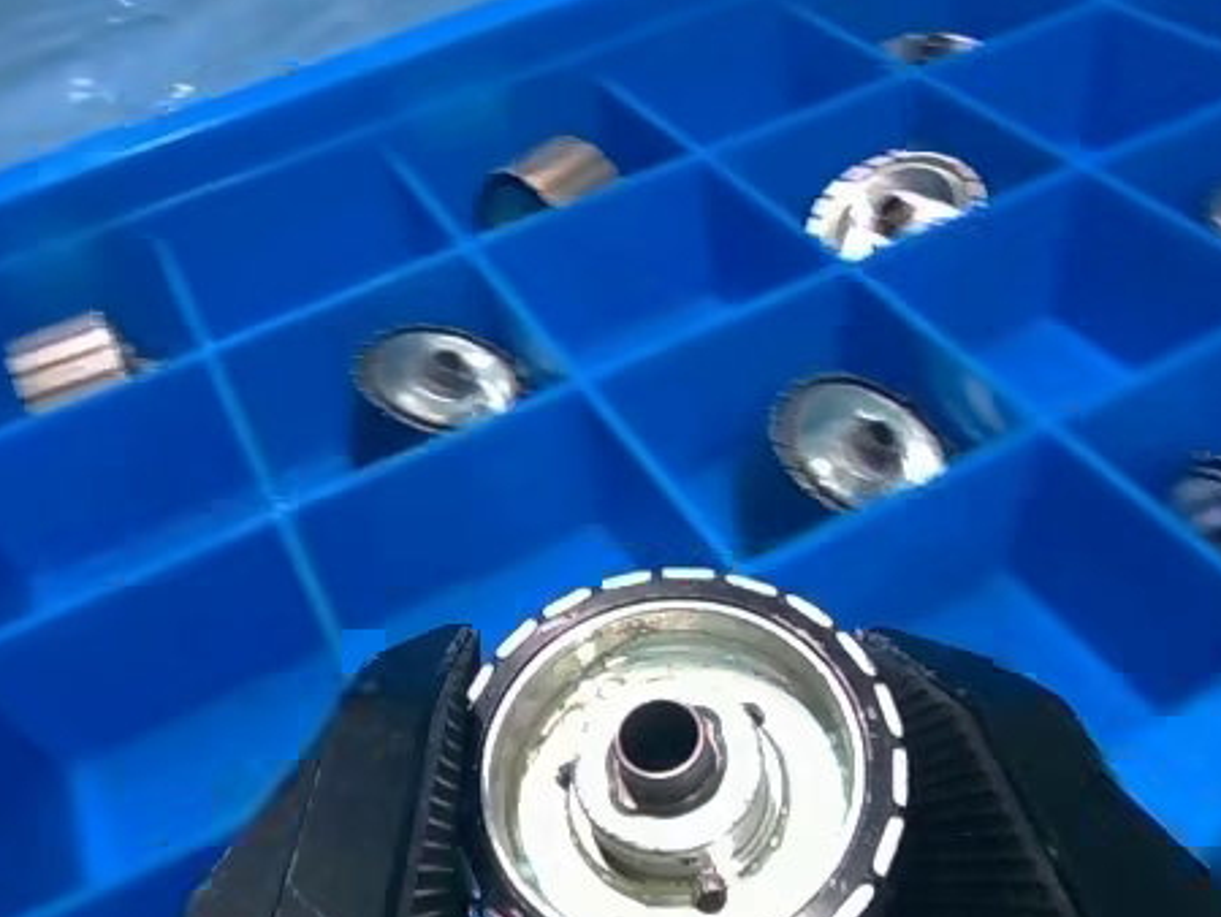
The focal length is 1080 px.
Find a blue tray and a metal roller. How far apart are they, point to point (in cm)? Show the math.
Blue tray: at (158, 568), depth: about 16.9 cm
Metal roller: at (695, 761), depth: about 8.0 cm
Offset in the image plane: about 7.3 cm
Depth offset = 16.9 - 8.0 = 8.9 cm
Total distance = sqrt(offset in the image plane^2 + depth offset^2) = sqrt(7.3^2 + 8.9^2) = 11.5 cm
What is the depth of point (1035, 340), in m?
0.229
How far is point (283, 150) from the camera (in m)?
0.241
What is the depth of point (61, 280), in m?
0.231
